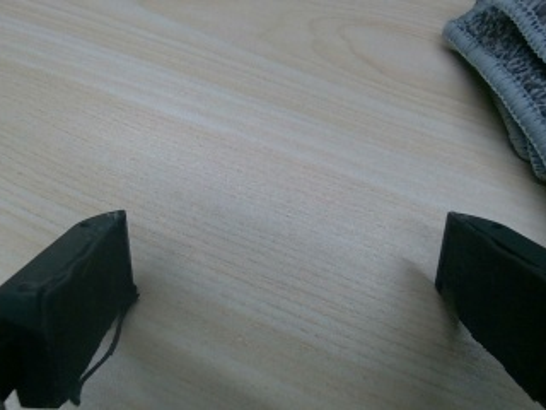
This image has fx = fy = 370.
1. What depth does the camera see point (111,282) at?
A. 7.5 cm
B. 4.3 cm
A
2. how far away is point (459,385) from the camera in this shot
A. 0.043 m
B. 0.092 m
B
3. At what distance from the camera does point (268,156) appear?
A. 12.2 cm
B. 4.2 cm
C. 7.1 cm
A
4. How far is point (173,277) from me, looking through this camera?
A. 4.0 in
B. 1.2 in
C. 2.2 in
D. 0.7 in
A
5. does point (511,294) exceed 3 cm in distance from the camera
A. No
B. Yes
B
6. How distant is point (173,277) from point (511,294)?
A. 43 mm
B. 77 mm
B
